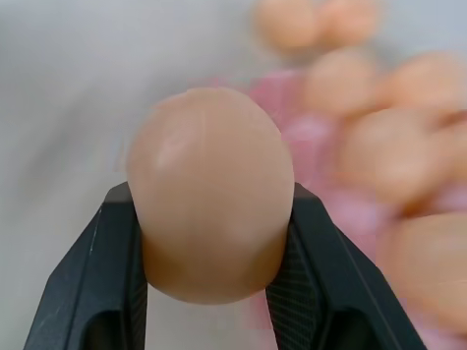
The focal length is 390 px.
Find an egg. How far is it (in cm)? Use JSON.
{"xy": [209, 170], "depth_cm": 6.7}
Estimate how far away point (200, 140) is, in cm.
6.9
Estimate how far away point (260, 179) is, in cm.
6.9
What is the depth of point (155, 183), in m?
0.069
